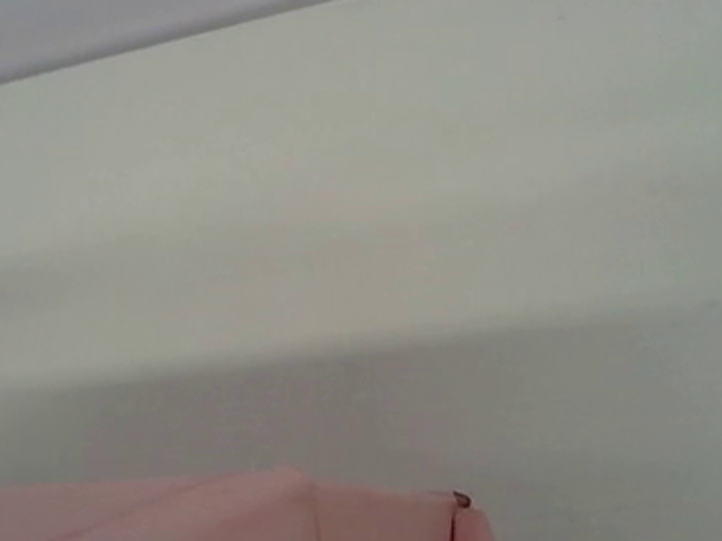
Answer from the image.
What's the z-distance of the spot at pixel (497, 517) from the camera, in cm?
19.6 centimeters

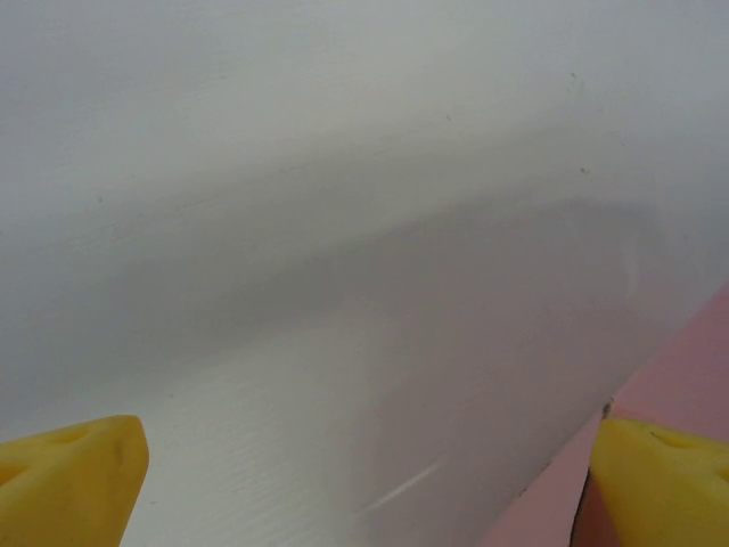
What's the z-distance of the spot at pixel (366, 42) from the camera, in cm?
26.5 centimeters

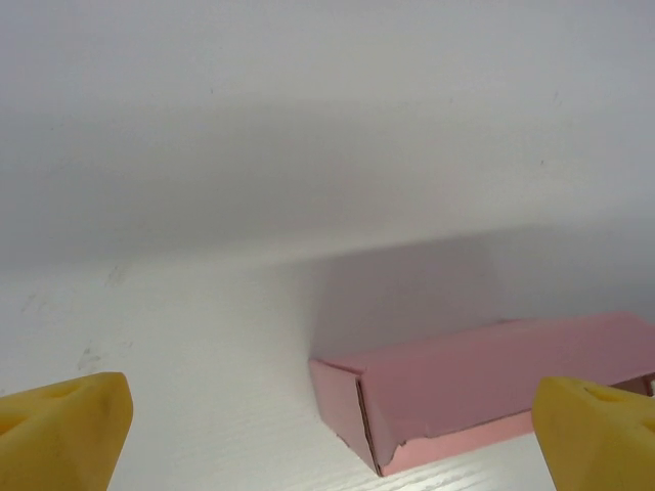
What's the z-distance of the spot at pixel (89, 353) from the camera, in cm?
23.6 centimeters

